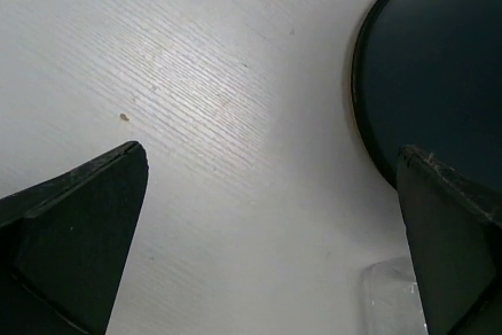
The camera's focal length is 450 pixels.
hmm, the short bottle... left of my hand or right? right
What distance along the pointing axis separates the jaws from the short bottle? In cm, please. Number only. 2.4
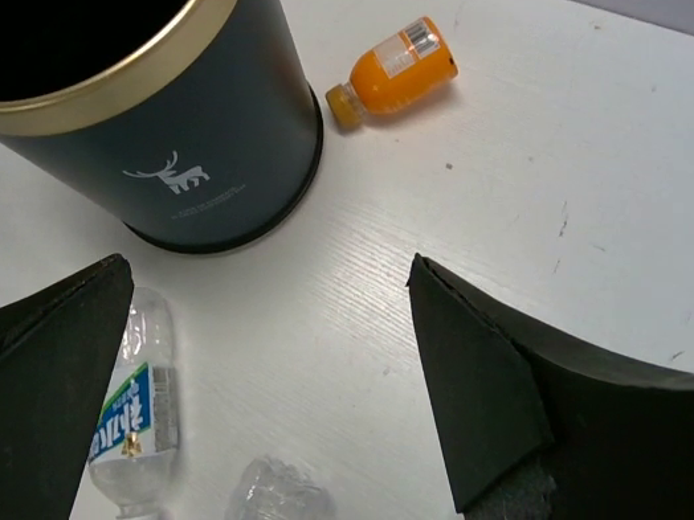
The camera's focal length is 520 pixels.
hmm, the orange bottle located at (413, 62)... left of my hand or right? right
What distance along the pointing axis separates the jaws from the orange bottle located at (413, 62)? In cm, please. Number only. 31.2
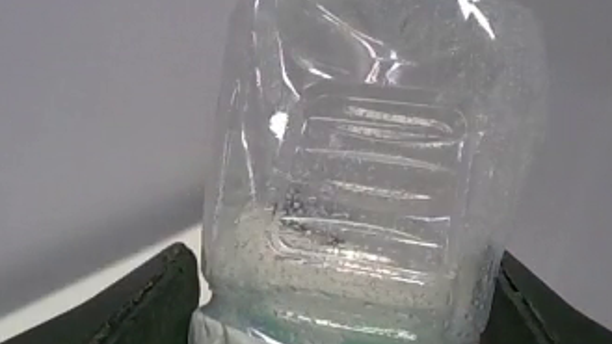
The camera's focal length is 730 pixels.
What distance along the pointing axis separates the jaws from the bottle? In cm, please. Number only. 2.5
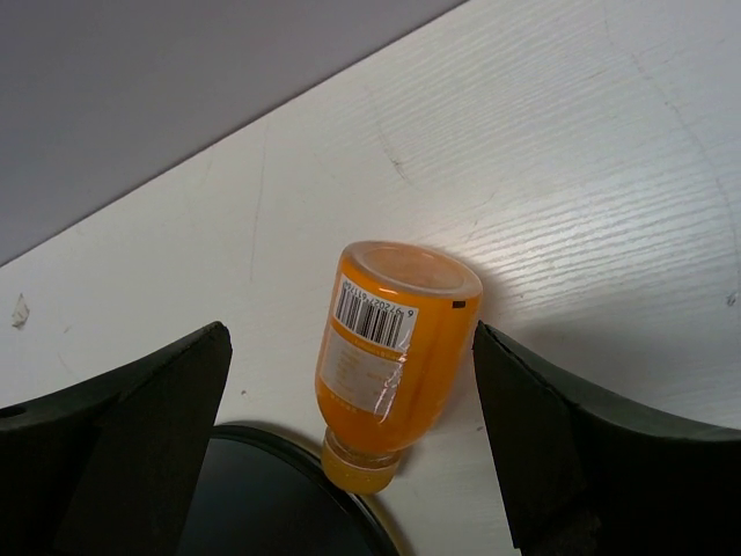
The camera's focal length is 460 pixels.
What distance along the pointing axis separates the jaws from the bottle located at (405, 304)? In cm, please. Number only. 2.1
